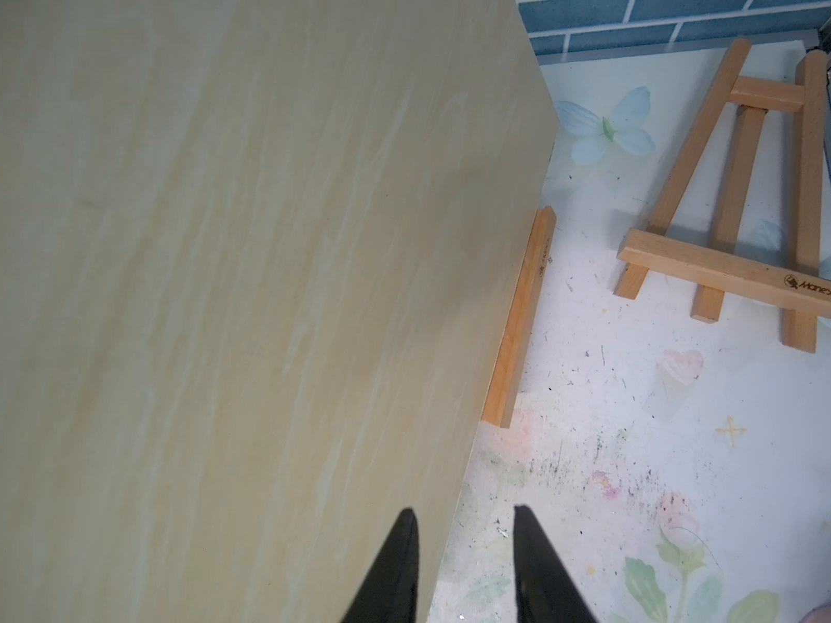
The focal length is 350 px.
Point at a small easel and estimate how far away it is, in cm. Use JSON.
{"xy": [810, 297], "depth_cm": 29.7}
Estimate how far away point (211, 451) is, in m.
0.130
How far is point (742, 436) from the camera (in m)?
0.322
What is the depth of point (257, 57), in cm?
12.9
